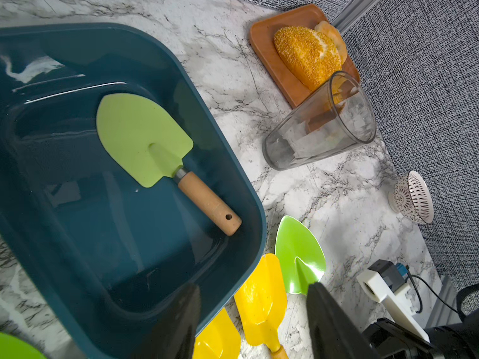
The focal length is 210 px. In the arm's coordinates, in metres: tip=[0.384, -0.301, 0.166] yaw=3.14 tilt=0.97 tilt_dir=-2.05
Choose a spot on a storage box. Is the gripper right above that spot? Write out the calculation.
Storage box: at (69, 225)
Where the gripper would land: (166, 273)
Error right in the picture ~ -0.084 m
Error up in the picture ~ 0.038 m
Picture right, in the arm's axes = (cos(yaw), sin(yaw)) = (cos(3.14), sin(3.14)) = (-1.000, 0.002)
Picture up, in the arm's axes = (-sin(yaw), cos(yaw)) = (-0.002, -1.000)
Move = error right * picture right + error up * picture up = -0.084 * (-1.000, 0.002) + 0.038 * (-0.002, -1.000) = (0.084, -0.038) m
Goal = tip + move = (0.384, -0.301) + (0.084, -0.038) = (0.468, -0.339) m
Length of the move = sqrt(0.084**2 + (-0.038)**2) = 0.092 m
Lined up (within 0.02 m)? 0.092 >= 0.02, so no
